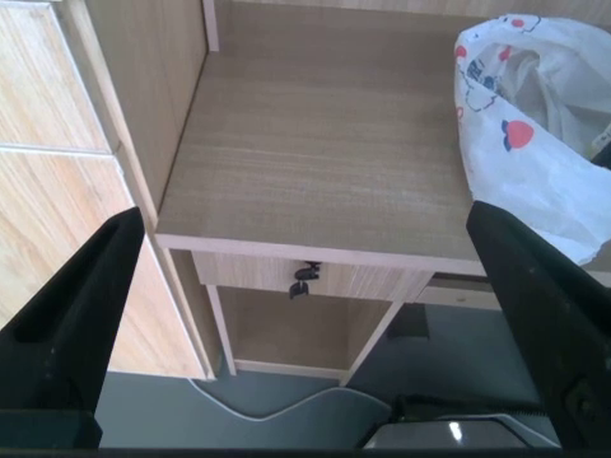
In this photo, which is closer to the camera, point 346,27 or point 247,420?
point 346,27

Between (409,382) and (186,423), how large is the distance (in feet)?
1.836

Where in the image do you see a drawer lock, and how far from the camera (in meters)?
[301, 280], 0.486 meters

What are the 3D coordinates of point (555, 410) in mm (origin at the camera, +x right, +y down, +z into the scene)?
(54, 39, 95)

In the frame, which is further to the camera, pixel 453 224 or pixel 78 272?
pixel 453 224

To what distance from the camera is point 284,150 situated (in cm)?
51.2

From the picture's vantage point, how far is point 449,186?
506 mm

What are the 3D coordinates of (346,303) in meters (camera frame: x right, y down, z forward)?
(0.103, 0.188, 1.056)

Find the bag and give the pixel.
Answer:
(551, 140)

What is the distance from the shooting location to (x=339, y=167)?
1.660 feet

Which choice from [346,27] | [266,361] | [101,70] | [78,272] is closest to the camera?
[78,272]

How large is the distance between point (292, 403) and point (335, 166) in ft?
2.364

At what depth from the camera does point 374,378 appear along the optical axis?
42.25 inches

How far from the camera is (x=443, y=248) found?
45.4 centimetres

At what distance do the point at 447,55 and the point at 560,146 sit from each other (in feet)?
1.056

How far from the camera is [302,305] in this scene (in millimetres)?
1044

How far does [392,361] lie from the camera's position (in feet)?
3.618

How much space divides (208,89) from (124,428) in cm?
81.7

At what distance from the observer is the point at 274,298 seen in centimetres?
104.7
